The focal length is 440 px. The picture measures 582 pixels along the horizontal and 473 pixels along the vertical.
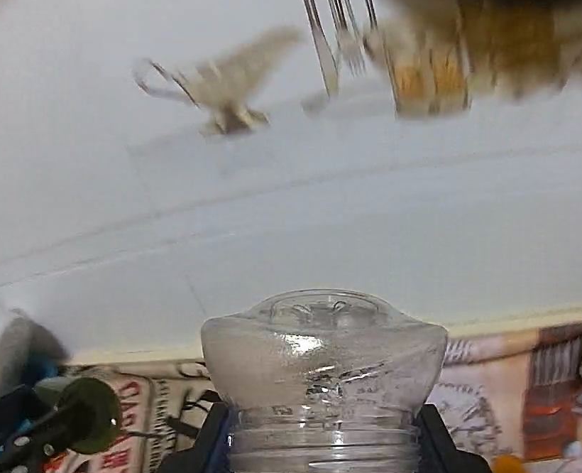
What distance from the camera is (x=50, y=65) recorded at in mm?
370

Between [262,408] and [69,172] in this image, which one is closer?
[262,408]

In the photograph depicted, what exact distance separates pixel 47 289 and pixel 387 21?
514mm

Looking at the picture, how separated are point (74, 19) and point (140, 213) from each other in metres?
0.22

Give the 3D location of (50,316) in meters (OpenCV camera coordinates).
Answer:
(-0.341, 0.100, 0.545)

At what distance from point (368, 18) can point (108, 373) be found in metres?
0.48

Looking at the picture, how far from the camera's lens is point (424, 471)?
0.297 feet

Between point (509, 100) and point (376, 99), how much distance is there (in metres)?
0.11

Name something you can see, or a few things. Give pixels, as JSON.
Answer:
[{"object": "clear plastic jar", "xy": [324, 356]}]

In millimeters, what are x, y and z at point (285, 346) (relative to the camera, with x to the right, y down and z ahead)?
(-2, 31, 122)

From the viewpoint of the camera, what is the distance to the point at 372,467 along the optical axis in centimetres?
9.8

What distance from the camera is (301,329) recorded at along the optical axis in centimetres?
12.6

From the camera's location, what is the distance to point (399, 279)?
16.68 inches

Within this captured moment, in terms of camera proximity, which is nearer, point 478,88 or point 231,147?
point 478,88

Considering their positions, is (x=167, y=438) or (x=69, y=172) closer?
(x=167, y=438)

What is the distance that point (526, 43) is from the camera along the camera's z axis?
282 millimetres

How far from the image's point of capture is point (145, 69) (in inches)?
14.24

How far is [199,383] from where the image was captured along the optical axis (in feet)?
1.46
